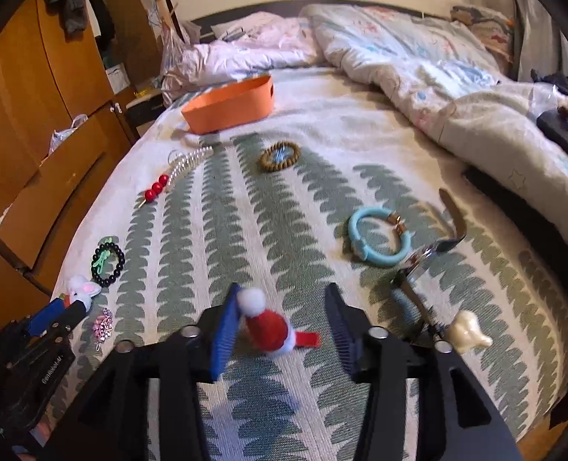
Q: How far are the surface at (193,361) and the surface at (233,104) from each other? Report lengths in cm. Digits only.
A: 43.8
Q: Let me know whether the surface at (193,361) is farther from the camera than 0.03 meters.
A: Yes.
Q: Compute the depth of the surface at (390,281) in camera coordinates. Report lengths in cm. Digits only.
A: 17.0
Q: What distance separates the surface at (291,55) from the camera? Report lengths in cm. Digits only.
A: 73.1
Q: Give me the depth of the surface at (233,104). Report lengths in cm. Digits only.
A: 38.8
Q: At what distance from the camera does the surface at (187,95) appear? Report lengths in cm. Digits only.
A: 77.4
